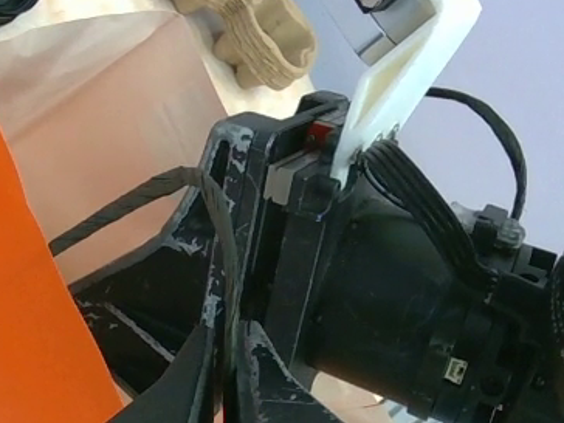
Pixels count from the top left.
[INFO] lens-to-spot at 541,326 distance (inches): 6.8
[INFO] lens-to-spot at 42,302 distance (inches): 8.7
[INFO] far object the spot at 553,228 vs the spot at 242,375: spot at 553,228
[INFO] distance from camera to the spot at 45,301 (inches): 8.7
[INFO] farther from viewpoint the spot at 467,147 vs the spot at 155,250: spot at 467,147
[INFO] estimated 3D distance, the spot at 467,147 to the spot at 155,250 (inches): 28.4
[INFO] the spot at 553,228–the spot at 42,302 distance (inches): 28.5
